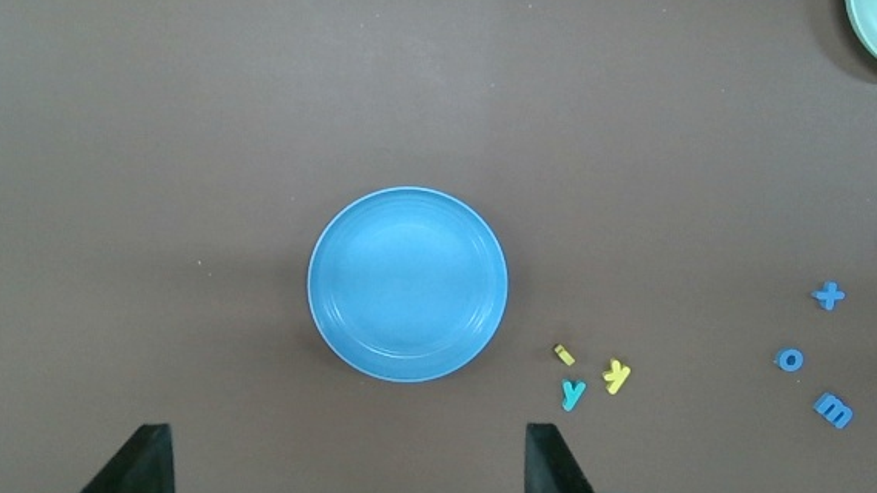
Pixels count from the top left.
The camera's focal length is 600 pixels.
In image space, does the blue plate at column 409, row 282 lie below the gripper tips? No
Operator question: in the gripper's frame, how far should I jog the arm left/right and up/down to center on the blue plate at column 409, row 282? Right: 1.2 in, then down: 1.9 in
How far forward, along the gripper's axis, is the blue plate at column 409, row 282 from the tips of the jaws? 17.5 in
